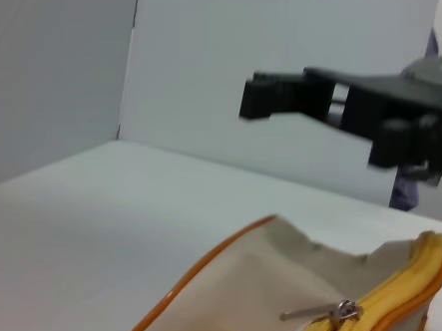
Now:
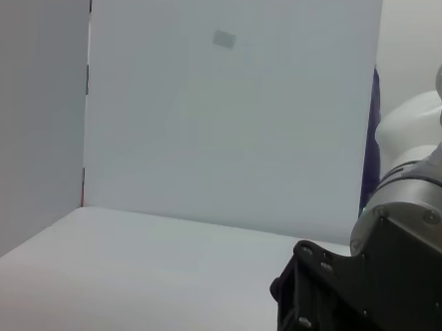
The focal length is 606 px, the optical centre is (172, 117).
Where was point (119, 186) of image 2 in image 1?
[155, 124]
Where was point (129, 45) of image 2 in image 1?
out of view
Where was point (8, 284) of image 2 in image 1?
[37, 194]
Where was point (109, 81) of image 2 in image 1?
[155, 17]
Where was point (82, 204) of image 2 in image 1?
[117, 137]
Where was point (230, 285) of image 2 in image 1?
hidden
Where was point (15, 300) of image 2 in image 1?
[42, 207]
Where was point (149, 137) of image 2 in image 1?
[189, 77]
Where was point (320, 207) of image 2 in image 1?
[356, 163]
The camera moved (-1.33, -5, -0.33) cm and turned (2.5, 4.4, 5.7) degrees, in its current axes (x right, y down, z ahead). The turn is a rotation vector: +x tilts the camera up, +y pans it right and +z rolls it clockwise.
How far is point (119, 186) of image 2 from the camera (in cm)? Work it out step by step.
In image 1: (155, 124)
Lens distortion: small
With the camera's turn undone = (155, 124) rotated by (-2.5, -4.4, -5.7) degrees = (110, 155)
Disparity in y = 155 - 186 = -31 px
Pixels from centre = 155 - 117 = 38 px
Depth = (focal length · move down - pixels from centre · move ahead) / disparity = (606 · (-5) - 38 · (-0.33)) / (-31) = (-3030 - (-12.54)) / (-31) = -3017.46 / (-31) = 97.3 cm
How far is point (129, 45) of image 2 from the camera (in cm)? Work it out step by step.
In image 1: out of view, so can't triangulate
Depth ≈ 93.0 cm
